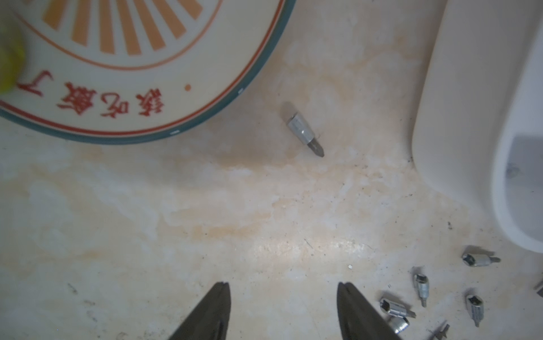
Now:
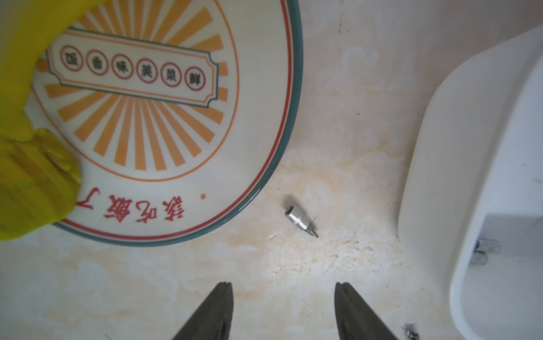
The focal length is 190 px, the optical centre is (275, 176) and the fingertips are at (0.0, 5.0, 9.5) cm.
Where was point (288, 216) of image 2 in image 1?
[289, 124]
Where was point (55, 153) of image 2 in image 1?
out of view
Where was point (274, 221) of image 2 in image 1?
[274, 137]
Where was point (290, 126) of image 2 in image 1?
out of view
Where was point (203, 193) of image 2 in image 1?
[188, 84]
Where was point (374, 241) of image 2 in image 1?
[384, 166]
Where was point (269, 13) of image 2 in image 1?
out of view
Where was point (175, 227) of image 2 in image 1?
[151, 122]
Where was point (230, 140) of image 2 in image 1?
[222, 16]
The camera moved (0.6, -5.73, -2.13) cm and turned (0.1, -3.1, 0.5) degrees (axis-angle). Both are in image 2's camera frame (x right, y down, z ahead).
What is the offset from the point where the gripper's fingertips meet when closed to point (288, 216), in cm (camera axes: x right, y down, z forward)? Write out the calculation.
In image 1: (289, 124)
Lens distortion: small
With the camera's turn undone = (289, 124) rotated by (-0.1, 3.1, -0.5) degrees = (299, 124)
Disparity in y = 124 - 216 = -92 px
Pixels from centre = 124 - 176 = -52 px
Depth = (focal length × move down - pixels from centre × move ahead) / disparity = (190 × (-5.73) - (-52) × (-2.13)) / (-92) = (-1088.7 - 110.76) / (-92) = -1199.46 / (-92) = 13.0 cm
Right of the camera ≈ 0.8 cm
Down from the camera ≈ 2.6 cm
Offset = (right, down, depth) - fingertips = (0.8, 2.6, 13.0) - (0.0, 5.0, 9.5) = (0.8, -2.4, 3.5) cm
If I closed now, would that point be between the fingertips? no
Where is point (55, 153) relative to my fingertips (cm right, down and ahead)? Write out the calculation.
In image 1: out of view, so can't triangulate
Depth ≈ 11.2 cm
Right of the camera = (x - centre x) × depth / focal length = (55 - 275) × 11.2 / 190 = -13.0 cm
Down from the camera = (y - centre y) × depth / focal length = (153 - 176) × 11.2 / 190 = -1.4 cm
Offset = (right, down, depth) - fingertips = (-13.0, -1.4, 11.2) - (0.0, 5.0, 9.5) = (-13.0, -6.4, 1.7) cm
If I closed now, would that point be between the fingertips? no
